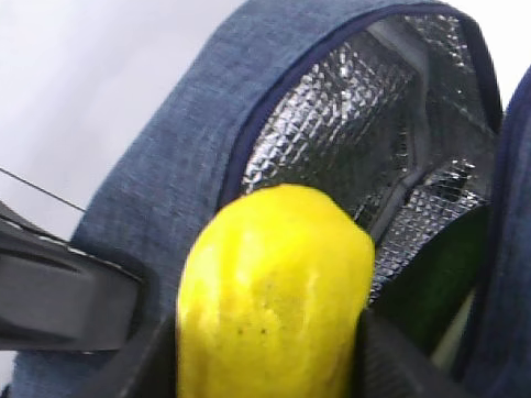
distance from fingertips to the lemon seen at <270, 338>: 2.0 centimeters.
